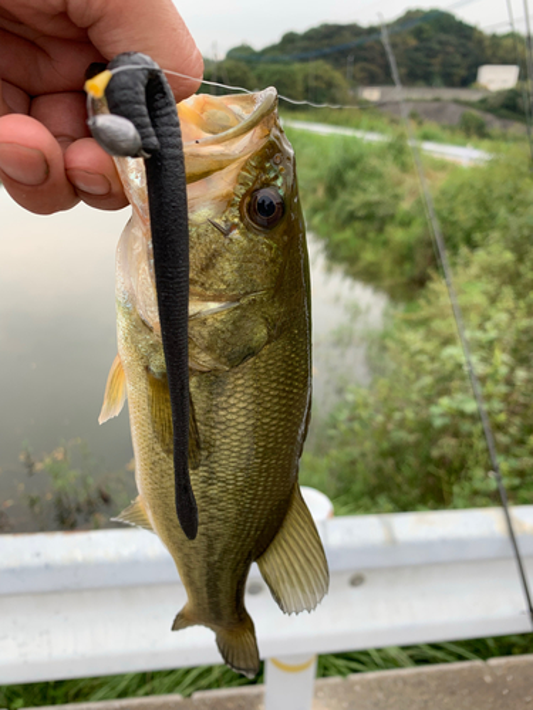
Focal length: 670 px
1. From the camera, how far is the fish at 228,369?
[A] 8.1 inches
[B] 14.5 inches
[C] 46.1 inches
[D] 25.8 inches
A
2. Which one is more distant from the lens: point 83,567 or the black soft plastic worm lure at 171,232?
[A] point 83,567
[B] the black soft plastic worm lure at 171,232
A
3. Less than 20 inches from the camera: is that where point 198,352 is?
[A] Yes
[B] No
A
